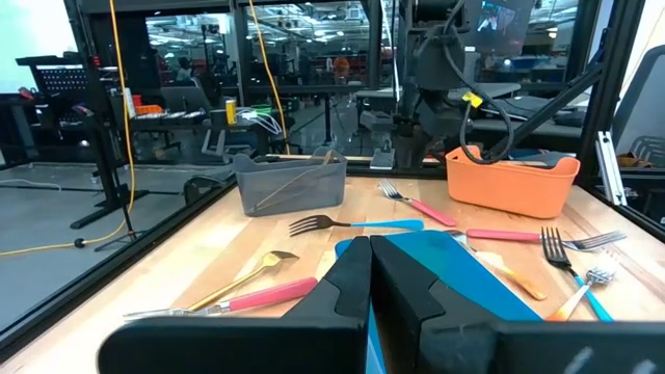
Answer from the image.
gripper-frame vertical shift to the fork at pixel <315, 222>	down: 17.1 centimetres
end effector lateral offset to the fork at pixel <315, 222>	left: 4.3 centimetres
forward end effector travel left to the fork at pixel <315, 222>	38.1 centimetres
